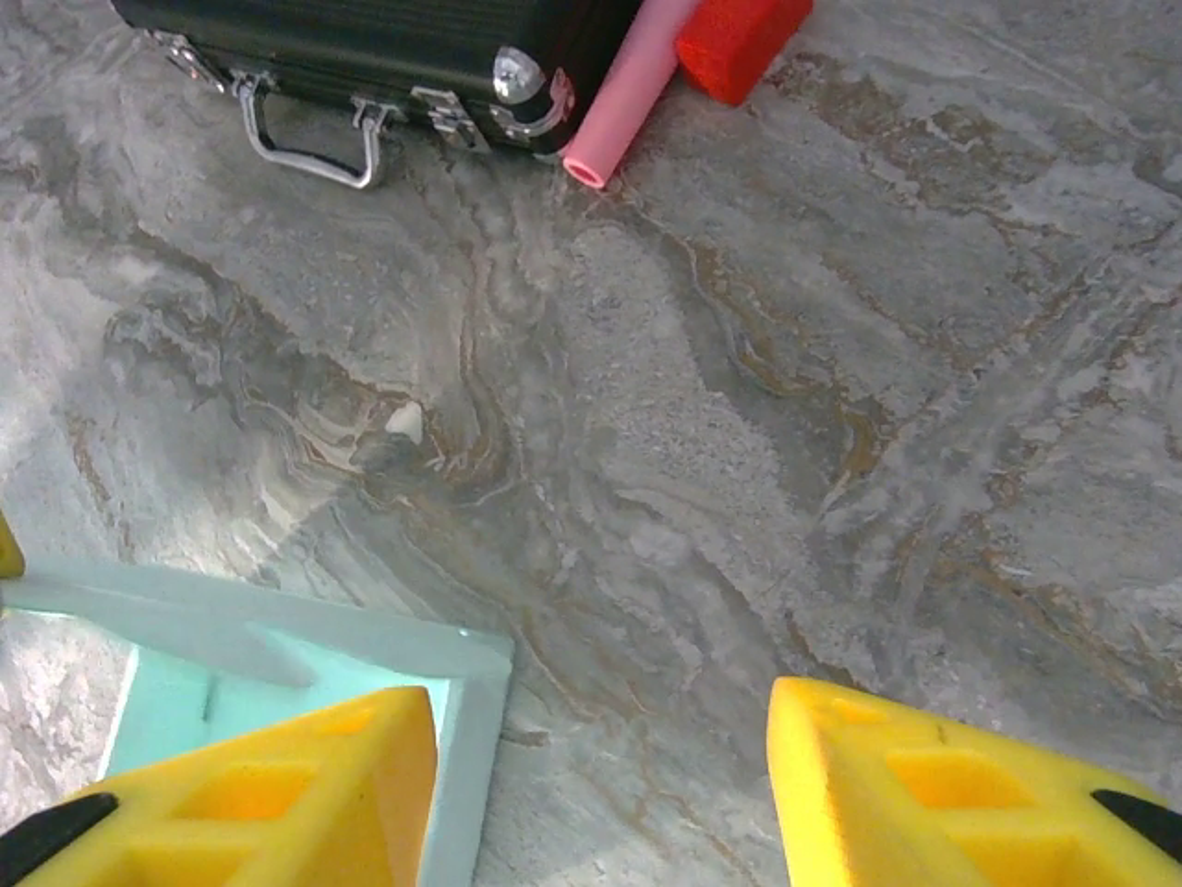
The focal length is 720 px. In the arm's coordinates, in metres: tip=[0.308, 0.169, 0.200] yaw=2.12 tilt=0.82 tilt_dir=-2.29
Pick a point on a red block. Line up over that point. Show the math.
Red block: pixel (739, 37)
Going straight down, the gripper lands at: (756, 701)
Gap right in the image ≈ 0.021 m (measured in the arm's xy plane; from this camera angle, the point appears left of the landing spot)
Gap up in the image ≈ 0.262 m
Image right, in the arm's axes = (cos(yaw), sin(yaw)) = (cos(2.12), sin(2.12)) = (-0.522, 0.853)
Image up, in the arm's axes = (-sin(yaw), cos(yaw)) = (-0.853, -0.522)
Move = gap right * image right + gap up * image up = 0.021 * (-0.522, 0.853) + 0.262 * (-0.853, -0.522) = (-0.234, -0.119) m
Target = tip + move = (0.308, 0.169) + (-0.234, -0.119) = (0.074, 0.050) m
Distance to move = sqrt((-0.234)^2 + (-0.119)^2) = 0.263 m
Already lined up (within 0.02 m)? 0.263 >= 0.02, so no
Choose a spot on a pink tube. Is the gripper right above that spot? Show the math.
Pink tube: pixel (628, 93)
Going straight down, the gripper lands at: (756, 701)
Gap right in the image ≈ -0.029 m
Gap up in the image ≈ 0.255 m
Image right, in the arm's axes = (cos(yaw), sin(yaw)) = (cos(2.12), sin(2.12)) = (-0.522, 0.853)
Image up, in the arm's axes = (-sin(yaw), cos(yaw)) = (-0.853, -0.522)
Move = gap right * image right + gap up * image up = -0.029 * (-0.522, 0.853) + 0.255 * (-0.853, -0.522) = (-0.202, -0.158) m
Target = tip + move = (0.308, 0.169) + (-0.202, -0.158) = (0.106, 0.011) m
Distance to move = sqrt((-0.202)^2 + (-0.158)^2) = 0.256 m
Lined up (within 0.02 m)? 0.256 >= 0.02, so no
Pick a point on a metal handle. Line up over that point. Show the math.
Metal handle: pixel (314, 148)
Going straight down, the gripper lands at: (756, 701)
Gap right in the image ≈ -0.220 m
Gap up in the image ≈ 0.298 m
Image right, in the arm's axes = (cos(yaw), sin(yaw)) = (cos(2.12), sin(2.12)) = (-0.522, 0.853)
Image up, in the arm's axes = (-sin(yaw), cos(yaw)) = (-0.853, -0.522)
Move = gap right * image right + gap up * image up = -0.220 * (-0.522, 0.853) + 0.298 * (-0.853, -0.522) = (-0.139, -0.343) m
Target = tip + move = (0.308, 0.169) + (-0.139, -0.343) = (0.169, -0.174) m
Distance to move = sqrt((-0.139)^2 + (-0.343)^2) = 0.370 m
Already lined up (within 0.02 m)? 0.370 >= 0.02, so no
